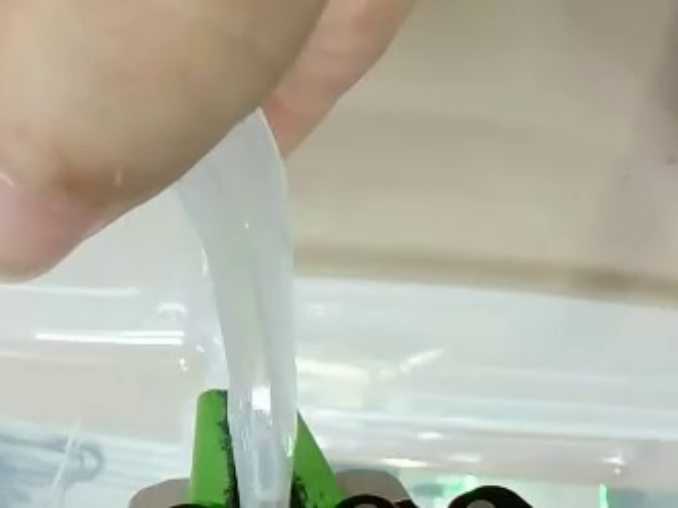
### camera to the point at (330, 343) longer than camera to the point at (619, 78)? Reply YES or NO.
YES.

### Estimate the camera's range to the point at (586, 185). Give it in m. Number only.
0.345

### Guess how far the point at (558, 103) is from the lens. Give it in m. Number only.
0.315

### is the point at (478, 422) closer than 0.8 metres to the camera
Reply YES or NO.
YES.

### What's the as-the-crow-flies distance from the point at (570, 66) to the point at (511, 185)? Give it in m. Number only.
0.067

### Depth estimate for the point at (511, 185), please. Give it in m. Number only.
0.346

